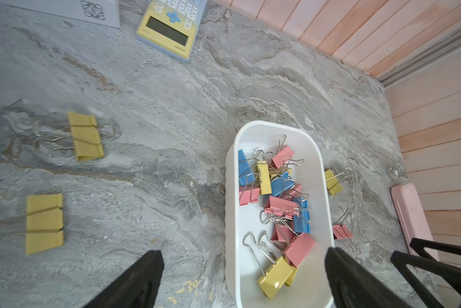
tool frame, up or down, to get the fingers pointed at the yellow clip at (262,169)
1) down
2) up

1

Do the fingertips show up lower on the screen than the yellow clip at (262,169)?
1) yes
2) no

1

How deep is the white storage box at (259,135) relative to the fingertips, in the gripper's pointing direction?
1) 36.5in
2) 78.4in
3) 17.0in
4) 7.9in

4

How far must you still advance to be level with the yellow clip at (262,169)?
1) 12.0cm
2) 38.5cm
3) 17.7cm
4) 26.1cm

3

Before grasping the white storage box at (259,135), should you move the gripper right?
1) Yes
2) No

1

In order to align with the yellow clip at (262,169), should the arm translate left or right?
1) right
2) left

1

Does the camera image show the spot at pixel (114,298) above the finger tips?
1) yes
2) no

2

